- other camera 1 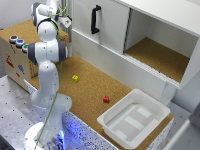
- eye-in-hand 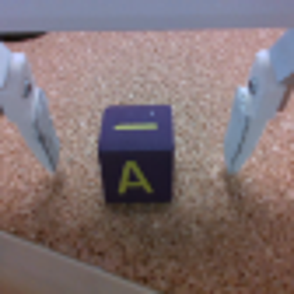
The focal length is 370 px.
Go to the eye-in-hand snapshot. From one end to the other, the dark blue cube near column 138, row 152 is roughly 46 millimeters.
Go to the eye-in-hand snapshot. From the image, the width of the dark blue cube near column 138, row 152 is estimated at 32 millimeters.
